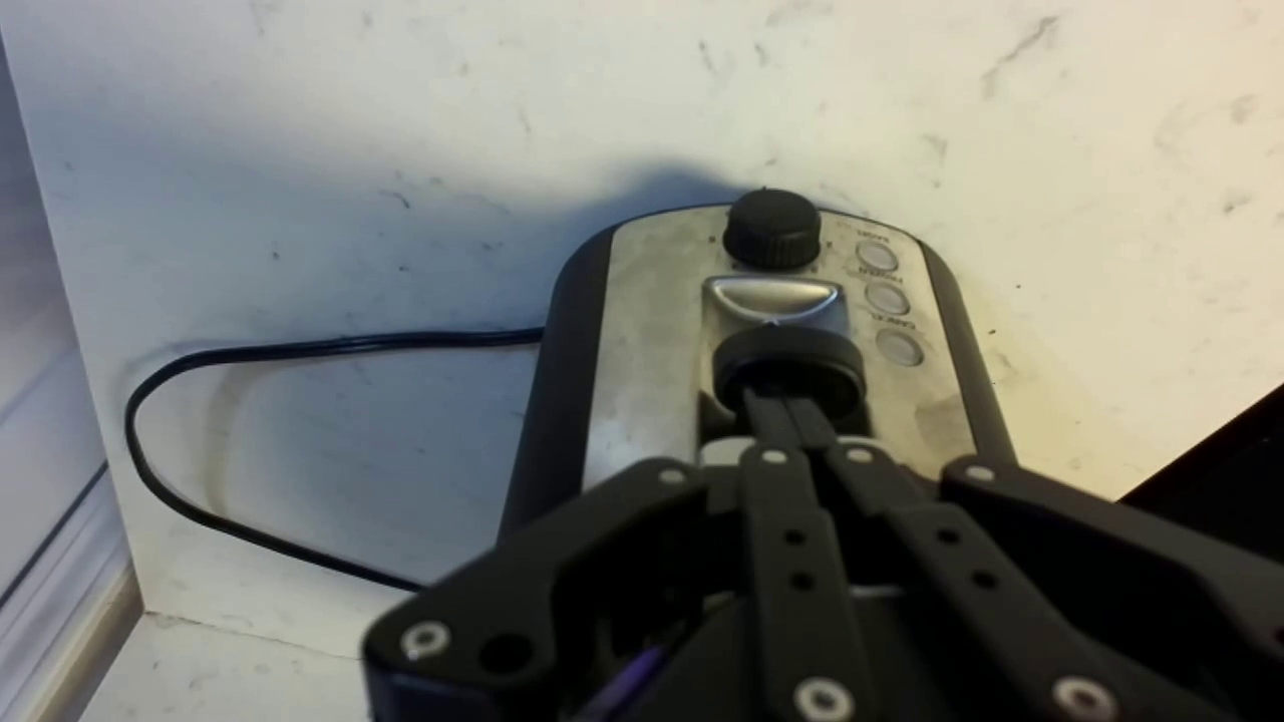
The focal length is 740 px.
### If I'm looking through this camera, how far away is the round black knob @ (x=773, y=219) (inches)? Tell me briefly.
The round black knob @ (x=773, y=219) is at a depth of 8.4in.

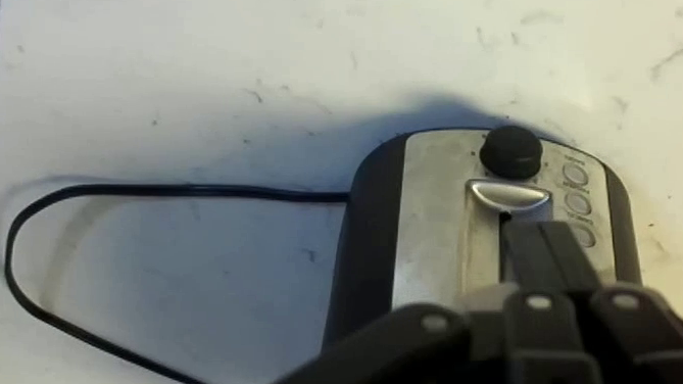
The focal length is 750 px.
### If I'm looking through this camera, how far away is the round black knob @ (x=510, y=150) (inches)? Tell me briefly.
The round black knob @ (x=510, y=150) is at a depth of 13.6in.

